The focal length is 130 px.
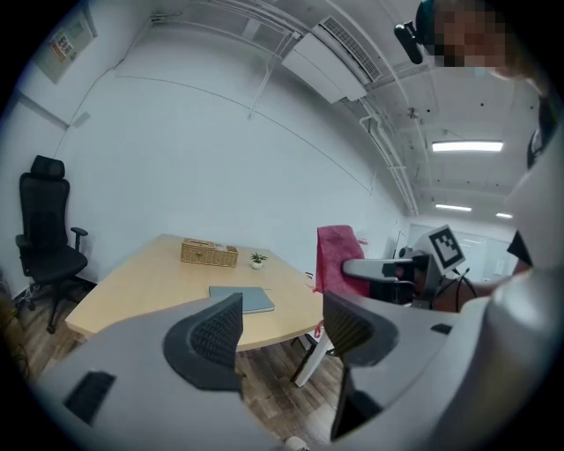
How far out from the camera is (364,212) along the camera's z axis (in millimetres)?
2310

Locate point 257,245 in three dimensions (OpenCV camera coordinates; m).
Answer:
(-0.261, 0.209, 1.352)

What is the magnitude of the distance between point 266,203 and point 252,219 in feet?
0.725

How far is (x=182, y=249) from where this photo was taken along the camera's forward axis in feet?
1.832

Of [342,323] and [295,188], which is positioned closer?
[342,323]

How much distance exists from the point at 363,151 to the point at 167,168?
3.030m

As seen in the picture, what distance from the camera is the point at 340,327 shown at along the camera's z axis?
0.078 m

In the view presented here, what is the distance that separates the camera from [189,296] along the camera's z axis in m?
0.352

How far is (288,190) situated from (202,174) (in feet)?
2.929

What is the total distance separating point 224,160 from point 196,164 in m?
0.247

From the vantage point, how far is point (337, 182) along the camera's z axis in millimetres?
1853

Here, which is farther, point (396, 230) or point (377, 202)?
point (396, 230)

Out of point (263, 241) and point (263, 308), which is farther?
point (263, 241)

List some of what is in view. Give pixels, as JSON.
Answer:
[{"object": "notebook", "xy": [242, 299]}]

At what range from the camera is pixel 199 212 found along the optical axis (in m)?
1.053

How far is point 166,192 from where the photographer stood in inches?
34.88

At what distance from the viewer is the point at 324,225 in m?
1.789

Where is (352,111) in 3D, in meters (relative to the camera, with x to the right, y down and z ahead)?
(1.234, -2.010, 1.729)
